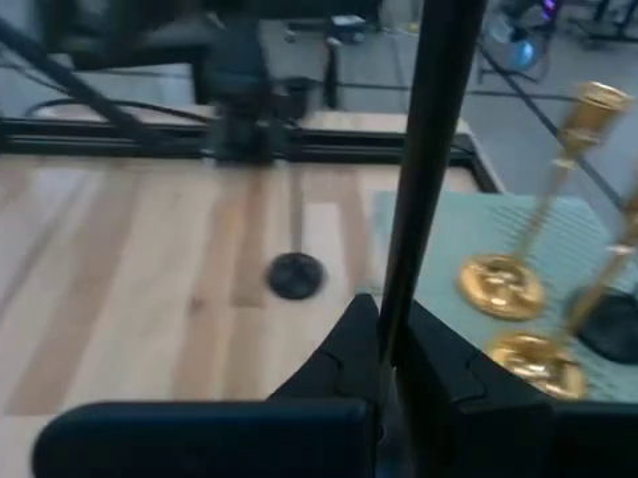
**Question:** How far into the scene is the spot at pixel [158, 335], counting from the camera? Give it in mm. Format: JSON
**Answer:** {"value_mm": 441}

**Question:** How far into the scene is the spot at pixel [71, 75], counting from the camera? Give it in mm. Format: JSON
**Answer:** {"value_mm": 590}

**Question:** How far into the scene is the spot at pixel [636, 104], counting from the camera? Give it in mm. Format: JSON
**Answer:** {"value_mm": 2950}

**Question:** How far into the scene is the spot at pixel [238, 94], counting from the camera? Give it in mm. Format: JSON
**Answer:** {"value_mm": 596}

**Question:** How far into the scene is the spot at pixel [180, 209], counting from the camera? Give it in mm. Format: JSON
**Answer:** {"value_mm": 583}

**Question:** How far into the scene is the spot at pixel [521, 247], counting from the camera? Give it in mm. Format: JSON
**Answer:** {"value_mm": 299}

